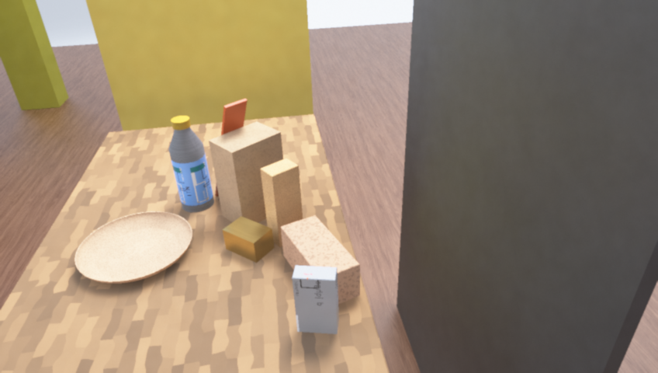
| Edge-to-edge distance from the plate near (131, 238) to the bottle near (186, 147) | 4cm |
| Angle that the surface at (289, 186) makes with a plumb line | 0 degrees |
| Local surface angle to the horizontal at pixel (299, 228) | 0 degrees |
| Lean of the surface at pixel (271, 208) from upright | 0 degrees |
